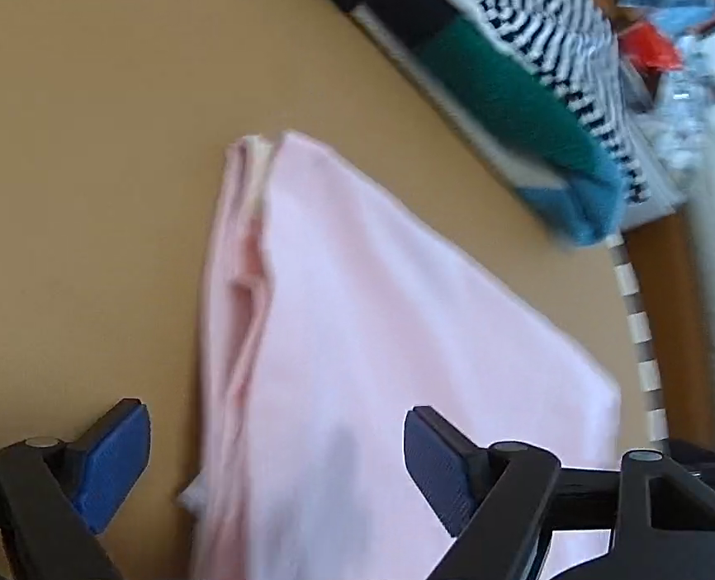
1. Give me the range from the camera to the point at (143, 158). [centimeters] Format: JSON
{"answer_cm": 19.0}
2. Can you estimate how far the point at (518, 529) is from the point at (292, 26) (centimeters)? Format: JSON
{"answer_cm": 25.6}
3. Is the point at (281, 479) nearer than 15 cm to the camera or not? Format: JSON
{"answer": false}
4. I want to know how far the point at (518, 529) is from the camera. [centimeters] Format: JSON
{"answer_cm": 7.8}
5. Depth reading at the point at (89, 42) (centimeters)? Format: JSON
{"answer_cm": 18.6}
6. is the point at (168, 271) behind the point at (292, 26) depth-wise
Format: JSON
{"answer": false}
7. The point at (241, 6) — depth (centimeters)? Format: JSON
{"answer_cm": 25.1}
8. Based on this photo, what's the distance between the point at (241, 6) and the point at (281, 479) (centimeters)? Format: JSON
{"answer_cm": 19.9}
